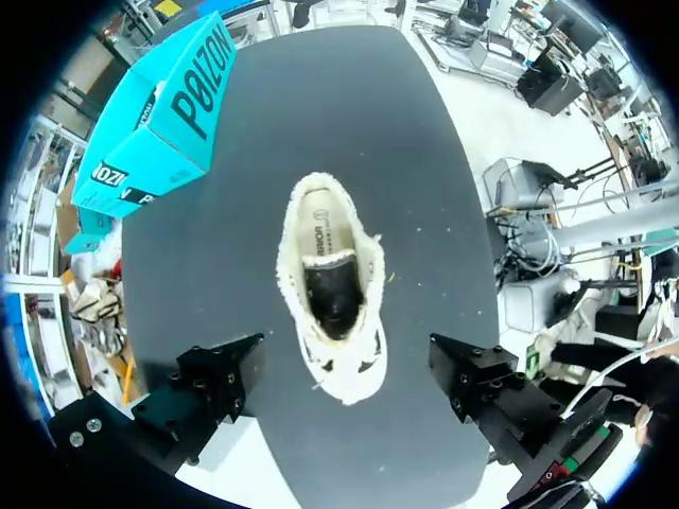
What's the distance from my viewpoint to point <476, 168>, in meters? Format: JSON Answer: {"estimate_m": 1.011}
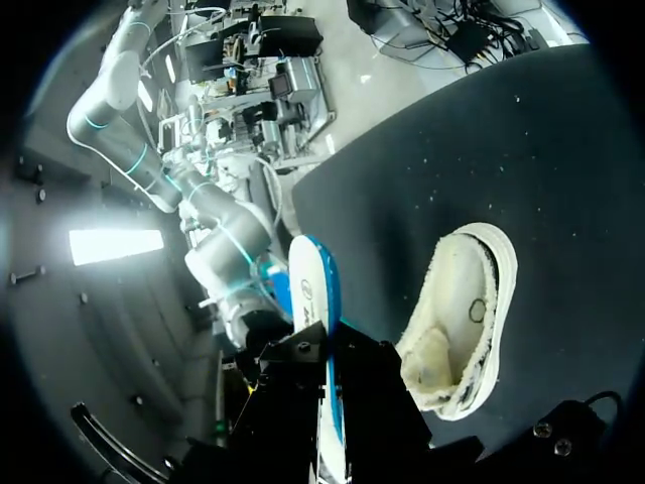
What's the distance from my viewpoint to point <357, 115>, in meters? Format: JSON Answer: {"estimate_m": 1.291}
